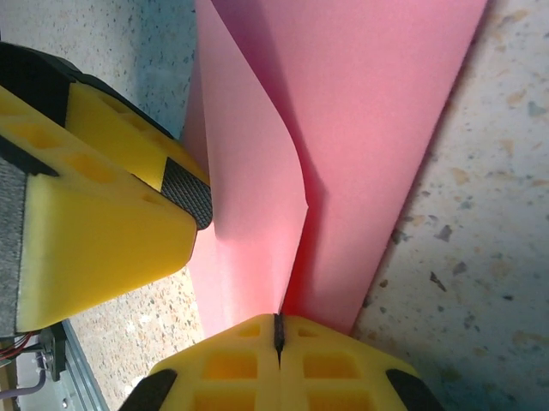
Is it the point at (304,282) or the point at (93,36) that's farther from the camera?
The point at (93,36).

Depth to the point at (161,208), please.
About 0.082m.

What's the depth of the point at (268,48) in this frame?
About 0.091m.

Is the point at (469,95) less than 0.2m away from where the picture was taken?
Yep.

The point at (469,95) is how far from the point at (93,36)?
About 0.215m.

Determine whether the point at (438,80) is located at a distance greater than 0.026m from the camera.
Yep.

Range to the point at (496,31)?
About 0.057m.

